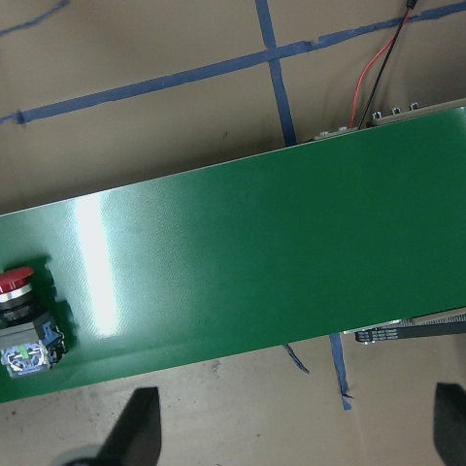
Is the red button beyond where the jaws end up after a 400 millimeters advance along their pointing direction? no
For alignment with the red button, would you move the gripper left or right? left
